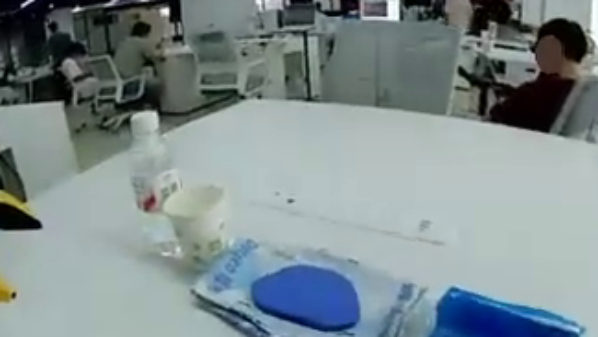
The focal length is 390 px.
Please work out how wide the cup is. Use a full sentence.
The physical width of the cup comes out to 0.06 m.
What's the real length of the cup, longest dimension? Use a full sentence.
The overall length of the cup works out to 0.09 m.
